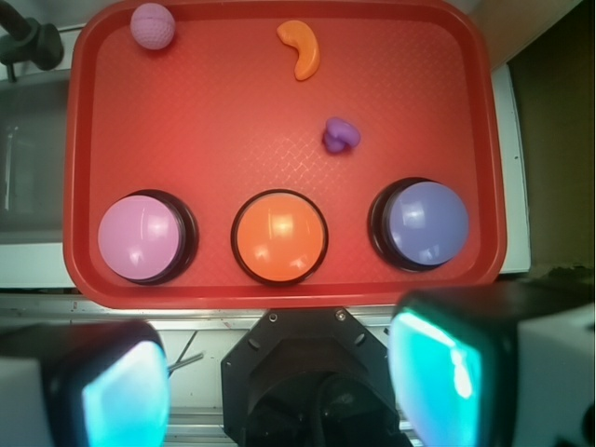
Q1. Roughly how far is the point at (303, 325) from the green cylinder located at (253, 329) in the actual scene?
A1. No green cylinder in view, so I can't say.

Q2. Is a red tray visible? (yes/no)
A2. yes

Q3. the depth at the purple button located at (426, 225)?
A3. approx. 252 mm

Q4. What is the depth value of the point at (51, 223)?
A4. approx. 286 mm

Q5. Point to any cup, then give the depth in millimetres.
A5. No cup in view, so I can't say.

